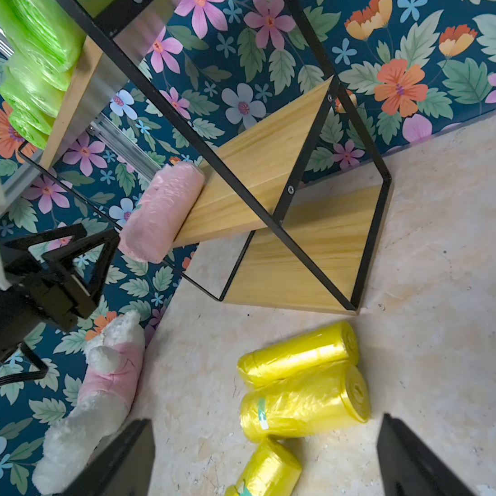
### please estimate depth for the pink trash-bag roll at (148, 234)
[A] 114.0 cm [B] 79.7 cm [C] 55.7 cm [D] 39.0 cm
[D]

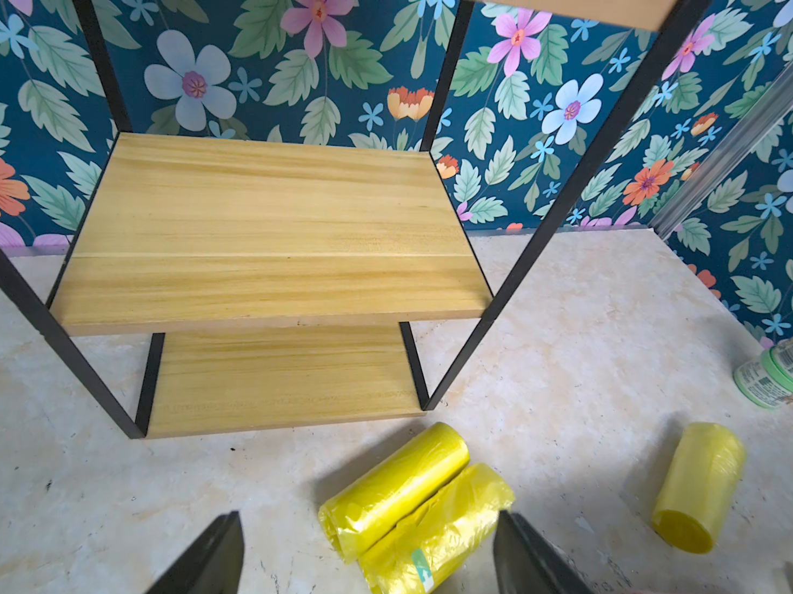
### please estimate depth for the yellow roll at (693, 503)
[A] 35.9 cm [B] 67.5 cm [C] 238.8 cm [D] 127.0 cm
[A]

